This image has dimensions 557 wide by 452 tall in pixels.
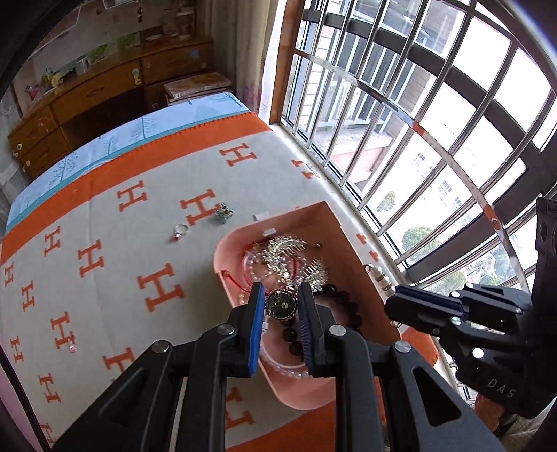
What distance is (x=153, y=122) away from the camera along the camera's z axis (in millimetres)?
342

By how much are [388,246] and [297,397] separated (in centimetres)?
63.0

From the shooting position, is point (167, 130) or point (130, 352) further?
point (167, 130)

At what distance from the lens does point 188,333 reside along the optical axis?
18.5 cm

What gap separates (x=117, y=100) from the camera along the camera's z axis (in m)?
0.64

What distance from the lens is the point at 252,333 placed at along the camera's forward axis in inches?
3.11

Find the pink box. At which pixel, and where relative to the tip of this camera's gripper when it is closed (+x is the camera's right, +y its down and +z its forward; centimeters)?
(334, 222), offset (6.0, -4.9, 9.0)

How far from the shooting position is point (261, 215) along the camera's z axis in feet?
0.86

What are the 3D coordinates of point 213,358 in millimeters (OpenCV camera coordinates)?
(-22, 42, 62)

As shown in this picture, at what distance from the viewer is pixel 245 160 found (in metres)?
0.31

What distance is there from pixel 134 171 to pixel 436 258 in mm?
758

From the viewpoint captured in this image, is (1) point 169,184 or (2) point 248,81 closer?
(1) point 169,184

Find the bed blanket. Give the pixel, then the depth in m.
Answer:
(115,222), 0.229 m

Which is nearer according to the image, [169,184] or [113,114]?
[169,184]

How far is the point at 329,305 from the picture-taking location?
0.702 feet

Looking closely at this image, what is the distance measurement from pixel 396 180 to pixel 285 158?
422 mm

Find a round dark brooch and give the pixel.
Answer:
(280,305)

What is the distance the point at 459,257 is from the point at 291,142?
80.0cm

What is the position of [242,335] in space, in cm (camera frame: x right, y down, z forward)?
(-1.4, 4.0, 7.9)

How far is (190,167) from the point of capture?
28.8 cm
